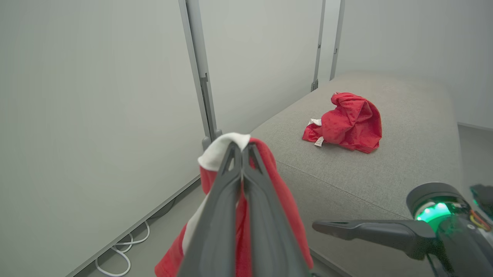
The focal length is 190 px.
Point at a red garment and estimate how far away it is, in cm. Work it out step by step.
Location: (349, 129)
Endpoints: (340, 145), (351, 93)
Size in the image = sqrt((351 - 340)^2 + (145 - 93)^2) = 53 px
True size ≈ 13.1 cm
Depth = focal length * true size / size in the image = 190 * 13.1 / 53 = 47.0 cm
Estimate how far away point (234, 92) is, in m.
0.90
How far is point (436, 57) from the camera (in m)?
1.01
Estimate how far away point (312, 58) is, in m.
1.41
